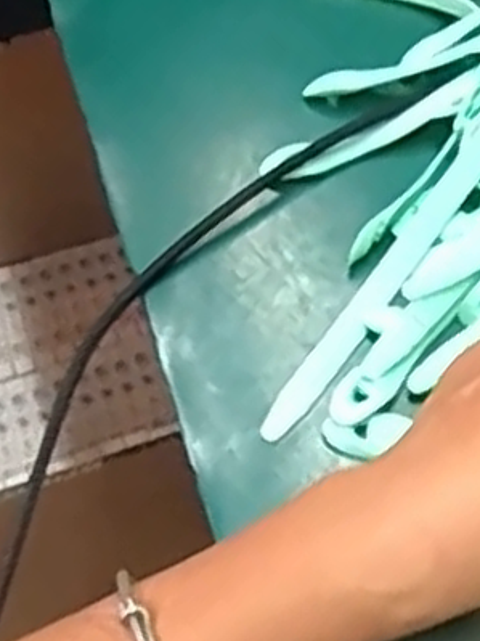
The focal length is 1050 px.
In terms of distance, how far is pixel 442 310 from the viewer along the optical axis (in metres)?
0.395

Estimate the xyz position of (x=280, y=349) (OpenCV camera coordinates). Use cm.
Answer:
(1.6, 1.0, 40.4)

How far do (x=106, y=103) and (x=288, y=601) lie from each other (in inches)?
9.76

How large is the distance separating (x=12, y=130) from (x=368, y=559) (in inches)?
25.86

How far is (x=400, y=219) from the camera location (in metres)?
0.412

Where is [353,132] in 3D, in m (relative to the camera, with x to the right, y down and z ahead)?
(0.048, -0.079, 0.436)

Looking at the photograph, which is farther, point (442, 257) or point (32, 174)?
point (32, 174)

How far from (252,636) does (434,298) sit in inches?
6.14

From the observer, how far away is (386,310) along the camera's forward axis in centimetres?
39.9

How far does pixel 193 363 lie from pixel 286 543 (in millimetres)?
112

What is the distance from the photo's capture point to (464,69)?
0.428 m

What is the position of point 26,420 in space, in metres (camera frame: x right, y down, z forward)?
(-0.195, 0.089, 0.992)

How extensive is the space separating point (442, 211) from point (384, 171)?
0.033m

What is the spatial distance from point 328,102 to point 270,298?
10.0cm

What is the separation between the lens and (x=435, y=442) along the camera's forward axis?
1.028 ft

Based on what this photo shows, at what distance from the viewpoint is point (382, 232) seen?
41.2 cm

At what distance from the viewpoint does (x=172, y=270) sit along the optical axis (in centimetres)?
42.1

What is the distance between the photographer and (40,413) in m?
0.996

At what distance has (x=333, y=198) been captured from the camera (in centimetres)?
43.0

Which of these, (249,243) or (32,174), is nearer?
(249,243)
